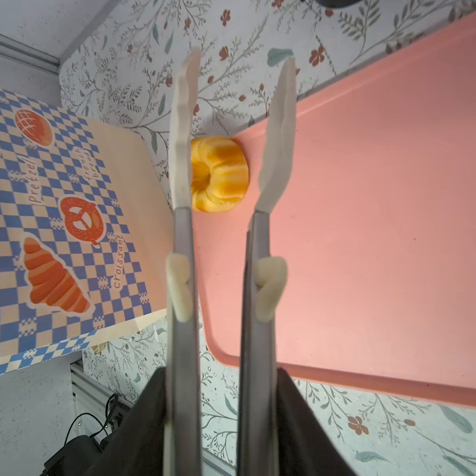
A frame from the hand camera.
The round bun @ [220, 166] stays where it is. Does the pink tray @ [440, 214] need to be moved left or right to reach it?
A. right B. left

B.

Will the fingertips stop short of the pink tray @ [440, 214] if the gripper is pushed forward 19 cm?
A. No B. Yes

A.

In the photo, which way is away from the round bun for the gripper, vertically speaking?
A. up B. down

B.

